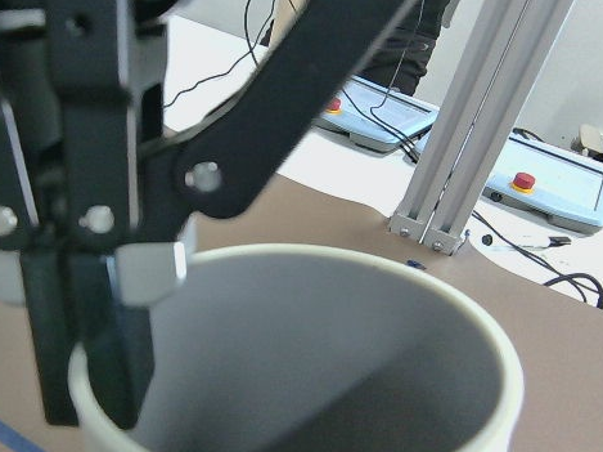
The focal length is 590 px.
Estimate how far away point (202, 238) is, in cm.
54.0
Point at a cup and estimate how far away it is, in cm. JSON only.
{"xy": [329, 381], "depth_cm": 15.8}
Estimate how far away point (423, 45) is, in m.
1.48
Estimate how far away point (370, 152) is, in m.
0.98
